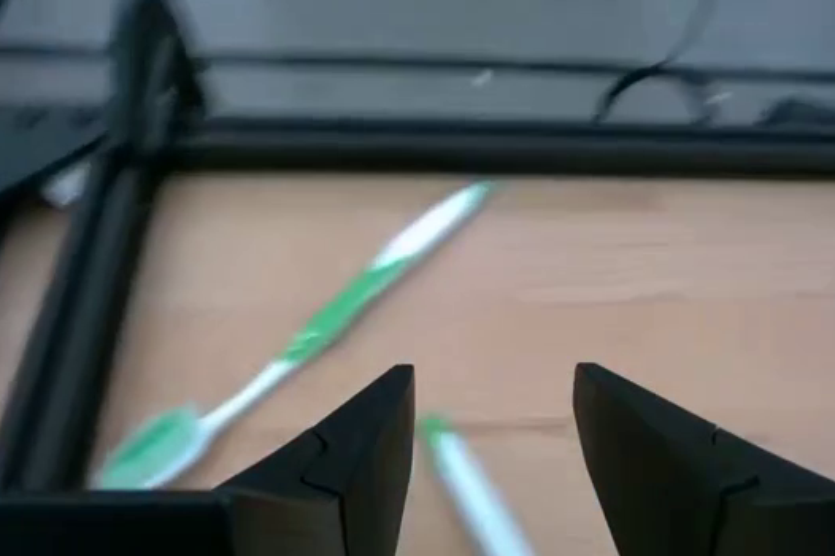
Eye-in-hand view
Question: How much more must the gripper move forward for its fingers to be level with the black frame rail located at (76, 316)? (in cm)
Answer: roughly 7.1 centimeters

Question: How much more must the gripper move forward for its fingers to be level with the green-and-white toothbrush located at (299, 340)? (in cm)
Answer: roughly 8.2 centimeters

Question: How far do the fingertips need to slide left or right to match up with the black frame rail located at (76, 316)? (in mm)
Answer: left 141 millimeters

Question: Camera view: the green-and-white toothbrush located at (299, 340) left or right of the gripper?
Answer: left

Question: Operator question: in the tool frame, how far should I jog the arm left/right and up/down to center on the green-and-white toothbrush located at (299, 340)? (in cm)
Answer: left 6.6 centimeters, then down 3.0 centimeters

